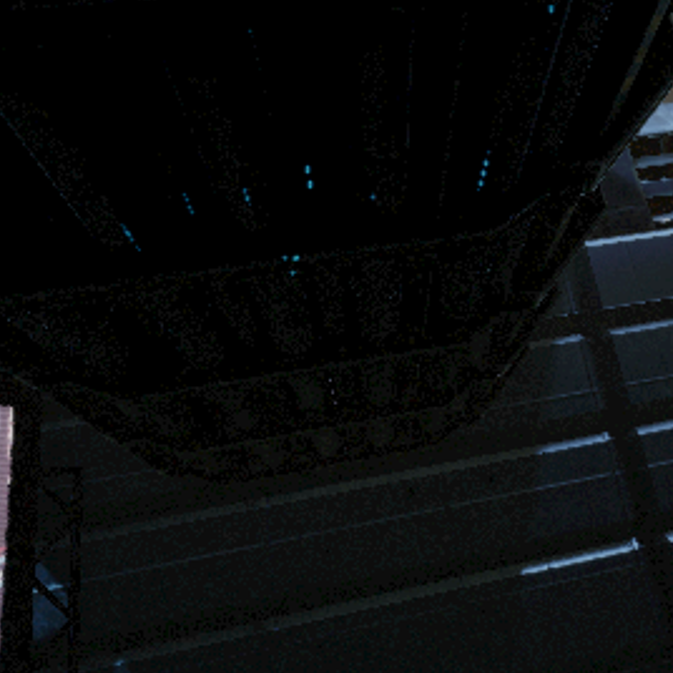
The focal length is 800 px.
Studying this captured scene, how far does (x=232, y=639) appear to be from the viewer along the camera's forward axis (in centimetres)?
704

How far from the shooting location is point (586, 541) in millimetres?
7229

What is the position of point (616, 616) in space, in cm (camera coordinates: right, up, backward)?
(236, -227, -684)

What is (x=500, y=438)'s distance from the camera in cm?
740

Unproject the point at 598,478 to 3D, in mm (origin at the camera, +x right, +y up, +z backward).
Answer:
(2360, -1231, -7163)

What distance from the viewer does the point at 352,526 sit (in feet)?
23.7

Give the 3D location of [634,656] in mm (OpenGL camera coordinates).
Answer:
(2527, -2619, -6936)

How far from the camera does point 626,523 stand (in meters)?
7.06

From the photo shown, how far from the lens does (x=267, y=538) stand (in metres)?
7.24

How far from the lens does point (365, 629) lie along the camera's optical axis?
6978 millimetres

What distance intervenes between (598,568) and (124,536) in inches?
154

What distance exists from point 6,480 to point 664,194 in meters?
6.80

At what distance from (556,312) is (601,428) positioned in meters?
1.15

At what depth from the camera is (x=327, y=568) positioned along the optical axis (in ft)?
23.4

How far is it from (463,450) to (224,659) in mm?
2470

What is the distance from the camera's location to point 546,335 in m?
7.81
